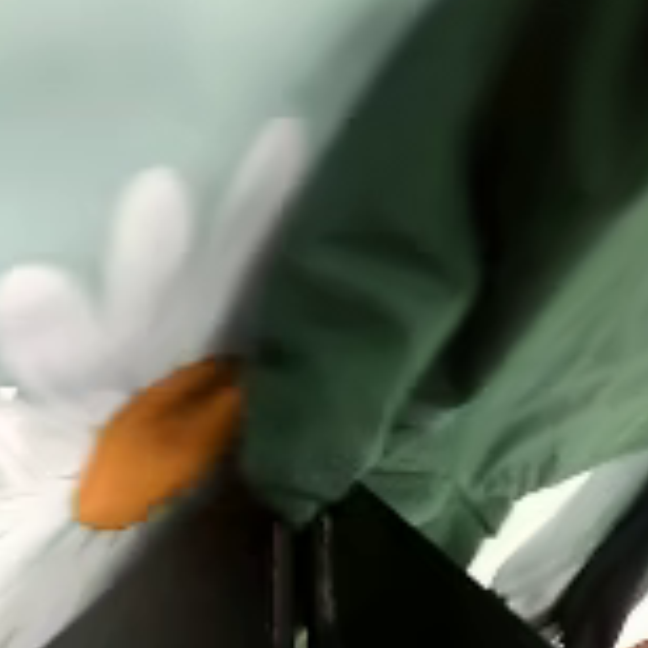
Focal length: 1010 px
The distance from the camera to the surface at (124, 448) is 17 centimetres.
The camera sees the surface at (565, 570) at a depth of 66 centimetres.
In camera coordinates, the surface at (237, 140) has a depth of 14 centimetres.
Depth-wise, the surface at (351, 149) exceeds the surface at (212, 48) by 3 centimetres.
